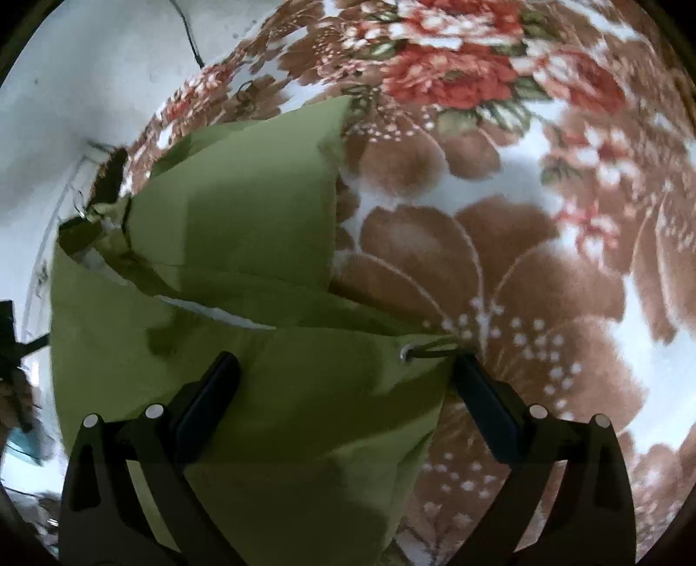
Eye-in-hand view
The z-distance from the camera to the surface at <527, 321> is 10.9 cm.
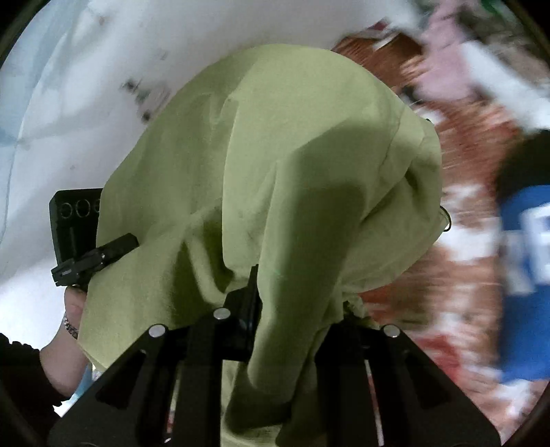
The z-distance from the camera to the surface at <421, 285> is 27.7 cm.
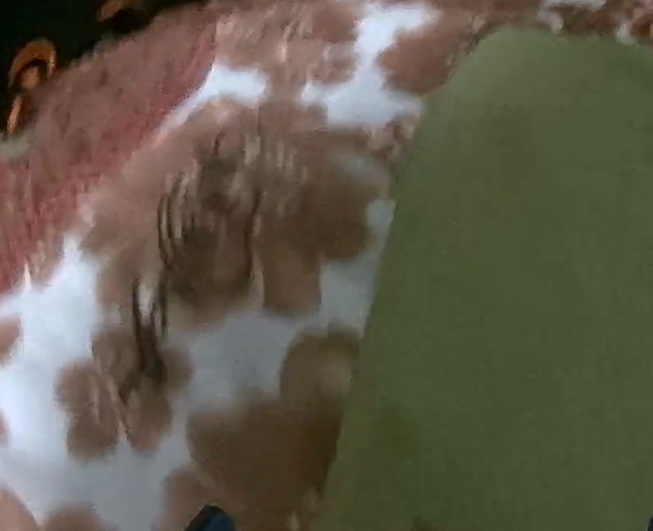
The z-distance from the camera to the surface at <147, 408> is 23.6 cm.
